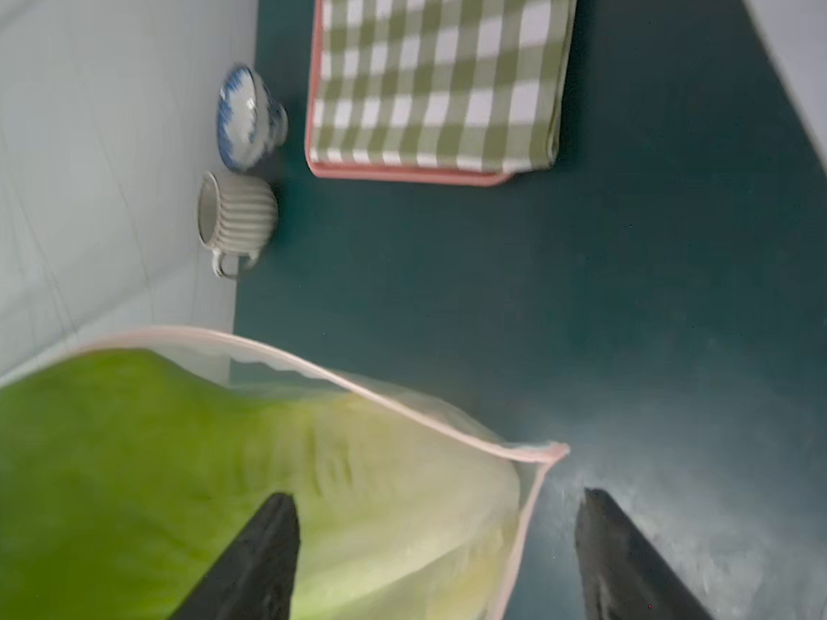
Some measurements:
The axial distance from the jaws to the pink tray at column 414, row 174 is 35 centimeters.
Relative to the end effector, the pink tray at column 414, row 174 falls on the left.
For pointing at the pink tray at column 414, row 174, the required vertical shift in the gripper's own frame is down.
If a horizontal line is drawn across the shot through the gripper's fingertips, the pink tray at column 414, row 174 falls above it.
